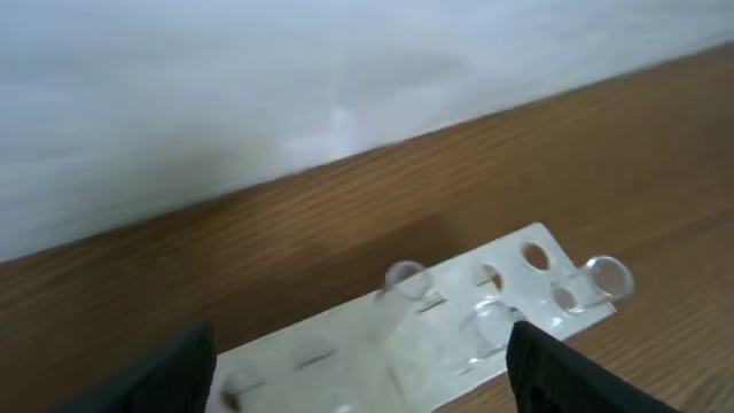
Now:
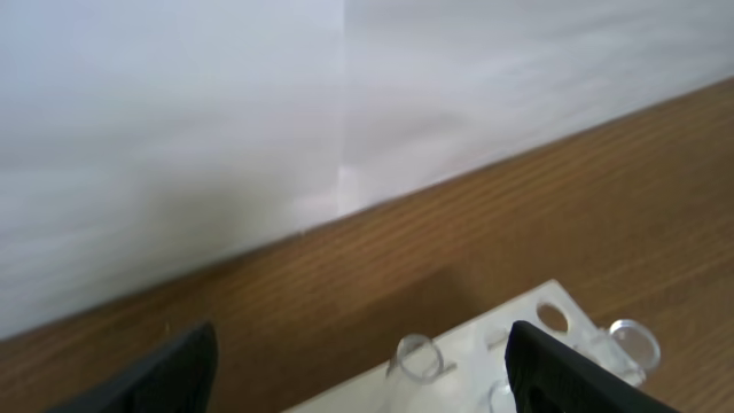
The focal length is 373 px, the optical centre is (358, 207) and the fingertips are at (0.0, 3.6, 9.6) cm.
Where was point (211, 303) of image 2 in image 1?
[206, 236]
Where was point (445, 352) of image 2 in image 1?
[435, 282]
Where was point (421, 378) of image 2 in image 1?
[412, 298]
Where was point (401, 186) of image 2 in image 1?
[397, 132]
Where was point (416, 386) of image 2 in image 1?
[406, 305]
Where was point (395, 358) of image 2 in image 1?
[385, 285]
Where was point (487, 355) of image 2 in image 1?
[474, 289]
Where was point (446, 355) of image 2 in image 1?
[435, 286]
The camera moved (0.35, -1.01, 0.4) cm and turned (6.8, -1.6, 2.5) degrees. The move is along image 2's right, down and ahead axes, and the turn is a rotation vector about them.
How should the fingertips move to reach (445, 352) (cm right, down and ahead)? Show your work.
Same point in image 1: (435, 282)
Lens distortion: small
With the camera's turn undone = (435, 282) rotated by (-6.8, 1.6, -2.5) degrees = (453, 326)
Shift in y = 326 - 352 = -26 px
Pixels from centre = 326 - 207 = 119 px
Depth = (focal length * move down - pixels from centre * move ahead) / shift = (373 * (-1.01) - 119 * 0.4) / (-26) = (-376.73 - 47.6) / (-26) = -424.33 / (-26) = 16.3 cm
Right of the camera = (x - centre x) * depth / focal length = (445 - 358) * 16.3 / 373 = 3.8 cm
Down from the camera = (y - centre y) * depth / focal length = (352 - 207) * 16.3 / 373 = 6.3 cm
From the fingertips = (right, down, depth) - fingertips = (3.8, 6.3, 16.3) - (0.0, 3.6, 9.6) = (3.8, 2.7, 6.7) cm
Between the fingers? no
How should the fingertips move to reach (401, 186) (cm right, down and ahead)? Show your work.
Same point in image 1: (397, 132)
Lens distortion: small
With the camera's turn undone = (397, 132) rotated by (-6.8, 1.6, -2.5) degrees = (405, 175)
Shift in y = 175 - 186 = -11 px
Pixels from centre = 175 - 207 = -32 px
Depth = (focal length * move down - pixels from centre * move ahead) / shift = (373 * (-1.01) - (-32) * 0.4) / (-11) = (-376.73 - (-12.8)) / (-11) = -363.93 / (-11) = 33.1 cm
Right of the camera = (x - centre x) * depth / focal length = (401 - 358) * 33.1 / 373 = 3.8 cm
Down from the camera = (y - centre y) * depth / focal length = (186 - 207) * 33.1 / 373 = -1.9 cm
From the fingertips = (right, down, depth) - fingertips = (3.8, -1.9, 33.1) - (0.0, 3.6, 9.6) = (3.8, -5.5, 23.5) cm
Between the fingers? no
